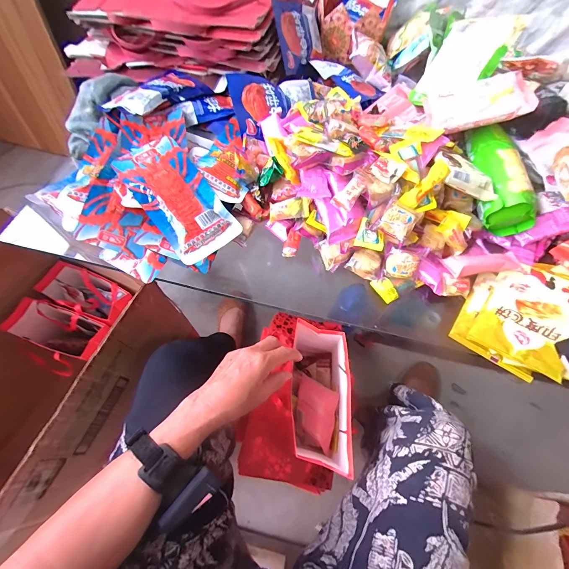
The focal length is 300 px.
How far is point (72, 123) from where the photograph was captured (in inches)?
23.20

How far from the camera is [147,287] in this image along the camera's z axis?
0.502 meters

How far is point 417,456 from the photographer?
351 mm

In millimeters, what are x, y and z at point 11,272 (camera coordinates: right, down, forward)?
(-577, -24, 631)

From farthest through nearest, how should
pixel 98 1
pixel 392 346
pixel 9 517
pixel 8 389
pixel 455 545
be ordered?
1. pixel 392 346
2. pixel 8 389
3. pixel 98 1
4. pixel 9 517
5. pixel 455 545

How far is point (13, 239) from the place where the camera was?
0.528 metres

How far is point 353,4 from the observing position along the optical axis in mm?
689

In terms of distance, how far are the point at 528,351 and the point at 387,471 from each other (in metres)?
0.229

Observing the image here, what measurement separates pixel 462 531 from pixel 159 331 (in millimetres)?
524

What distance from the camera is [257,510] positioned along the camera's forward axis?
27.47 inches

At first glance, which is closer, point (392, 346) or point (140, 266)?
point (140, 266)

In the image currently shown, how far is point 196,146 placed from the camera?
511 millimetres

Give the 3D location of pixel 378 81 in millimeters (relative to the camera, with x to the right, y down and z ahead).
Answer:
(193, -415, 610)

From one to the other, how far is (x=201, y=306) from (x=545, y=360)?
2.866ft

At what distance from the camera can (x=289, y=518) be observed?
2.280 ft

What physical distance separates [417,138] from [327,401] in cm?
42.7

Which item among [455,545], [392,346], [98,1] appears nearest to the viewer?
[455,545]

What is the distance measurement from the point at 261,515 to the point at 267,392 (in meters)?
0.507

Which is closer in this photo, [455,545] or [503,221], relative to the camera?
[455,545]

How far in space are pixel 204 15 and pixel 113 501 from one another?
30.60 inches

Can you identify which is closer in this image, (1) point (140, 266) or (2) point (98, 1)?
(1) point (140, 266)

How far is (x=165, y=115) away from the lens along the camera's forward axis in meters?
0.512

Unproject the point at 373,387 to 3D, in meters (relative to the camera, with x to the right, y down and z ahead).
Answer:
(0.267, 0.310, 0.896)
